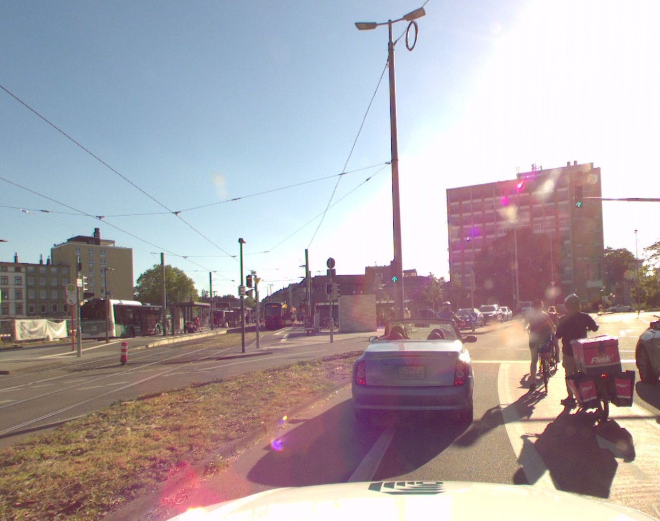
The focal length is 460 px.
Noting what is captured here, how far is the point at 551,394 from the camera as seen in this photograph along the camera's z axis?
735 cm

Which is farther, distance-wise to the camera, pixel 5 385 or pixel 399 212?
pixel 399 212

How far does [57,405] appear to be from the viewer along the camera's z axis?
937cm

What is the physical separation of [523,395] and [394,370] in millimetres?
3033

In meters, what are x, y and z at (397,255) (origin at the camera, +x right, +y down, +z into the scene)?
(2.53, -0.16, 16.49)

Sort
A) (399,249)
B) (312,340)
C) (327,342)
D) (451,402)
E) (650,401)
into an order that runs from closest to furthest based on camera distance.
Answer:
(451,402) < (650,401) < (399,249) < (327,342) < (312,340)

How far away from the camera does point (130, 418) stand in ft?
21.6

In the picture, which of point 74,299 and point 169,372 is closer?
point 169,372

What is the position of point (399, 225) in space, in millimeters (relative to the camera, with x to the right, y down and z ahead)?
(2627, -1220, 16644)

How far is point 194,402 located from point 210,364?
848 cm

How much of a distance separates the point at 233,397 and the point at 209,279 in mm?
53290

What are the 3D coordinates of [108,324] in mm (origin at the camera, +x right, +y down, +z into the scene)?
(-15878, 4843, 36334)

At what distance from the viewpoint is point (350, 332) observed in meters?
34.2

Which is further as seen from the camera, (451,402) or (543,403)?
(543,403)

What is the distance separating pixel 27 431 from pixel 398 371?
17.8 ft

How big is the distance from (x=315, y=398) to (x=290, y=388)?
967mm

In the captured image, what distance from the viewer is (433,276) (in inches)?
2099

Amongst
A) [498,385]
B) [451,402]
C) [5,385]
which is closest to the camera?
[451,402]

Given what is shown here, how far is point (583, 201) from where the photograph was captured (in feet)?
51.6

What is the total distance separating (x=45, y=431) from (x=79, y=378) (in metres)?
7.71

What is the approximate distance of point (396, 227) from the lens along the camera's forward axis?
1661 cm

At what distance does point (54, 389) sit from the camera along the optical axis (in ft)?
38.6

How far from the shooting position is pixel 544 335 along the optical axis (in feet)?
26.1
